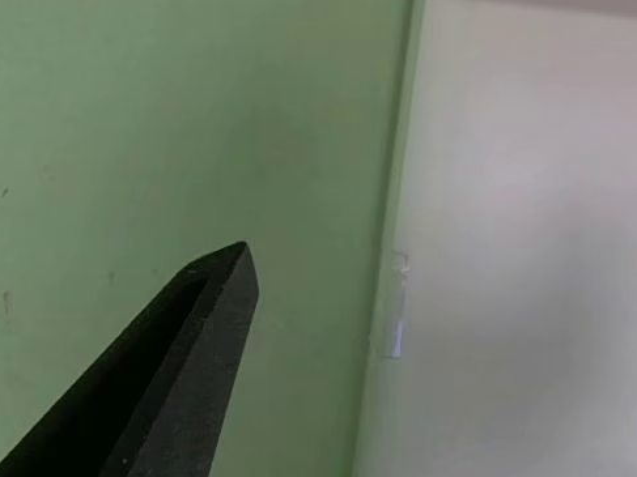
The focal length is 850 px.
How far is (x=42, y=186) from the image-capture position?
27.3 centimetres

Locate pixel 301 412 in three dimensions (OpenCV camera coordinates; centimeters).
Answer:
(-0.4, 4.9, 24.1)

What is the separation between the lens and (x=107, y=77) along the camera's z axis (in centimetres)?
27.9

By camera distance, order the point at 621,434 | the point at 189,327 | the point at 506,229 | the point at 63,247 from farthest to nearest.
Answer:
1. the point at 63,247
2. the point at 506,229
3. the point at 621,434
4. the point at 189,327

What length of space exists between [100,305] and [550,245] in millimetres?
130

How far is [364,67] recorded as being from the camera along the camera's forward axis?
26.6cm

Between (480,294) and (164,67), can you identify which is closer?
(480,294)

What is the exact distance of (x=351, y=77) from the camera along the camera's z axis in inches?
10.46

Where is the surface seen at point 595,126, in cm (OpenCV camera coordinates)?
(8.3, -3.5, 25.0)

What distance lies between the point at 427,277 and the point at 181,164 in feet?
0.264

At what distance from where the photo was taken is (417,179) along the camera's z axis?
255 mm

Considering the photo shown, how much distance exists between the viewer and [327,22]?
0.272 metres

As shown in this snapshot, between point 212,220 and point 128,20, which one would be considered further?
point 128,20

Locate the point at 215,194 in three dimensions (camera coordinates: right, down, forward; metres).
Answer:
(-0.029, -0.013, 0.263)

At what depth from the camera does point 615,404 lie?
22.6 centimetres

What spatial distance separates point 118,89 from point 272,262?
0.237 feet

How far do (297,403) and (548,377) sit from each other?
0.071 m

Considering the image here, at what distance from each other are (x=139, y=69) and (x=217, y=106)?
0.027 m

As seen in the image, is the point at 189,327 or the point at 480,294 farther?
the point at 480,294

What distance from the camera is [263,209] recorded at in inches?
10.19

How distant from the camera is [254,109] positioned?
26.8 cm

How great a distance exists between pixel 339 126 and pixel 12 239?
0.100m

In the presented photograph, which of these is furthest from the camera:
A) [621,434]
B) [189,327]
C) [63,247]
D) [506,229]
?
[63,247]
